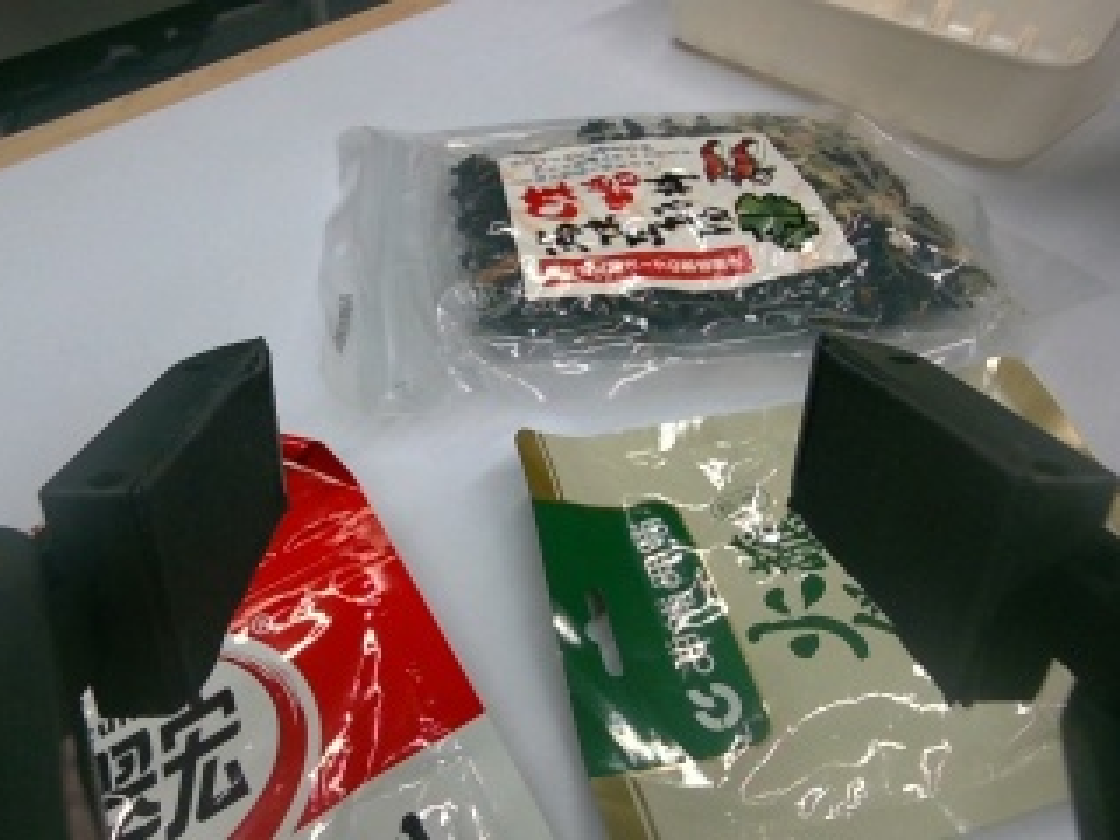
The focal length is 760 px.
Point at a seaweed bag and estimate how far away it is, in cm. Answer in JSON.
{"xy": [768, 726], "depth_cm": 18.4}
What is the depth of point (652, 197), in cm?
30.1
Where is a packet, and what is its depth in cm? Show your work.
Location: (561, 253)
Opposite edges: (322, 271), (994, 245)
Apparent size = √((994 - 322)² + (271 - 245)²) = 673 px
Physical size ≈ 26.9 cm
Depth = focal length × physical size / apparent size = 760 × 26.9 / 673 = 30.4 cm
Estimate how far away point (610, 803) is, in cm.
17.3
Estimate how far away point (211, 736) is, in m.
0.179
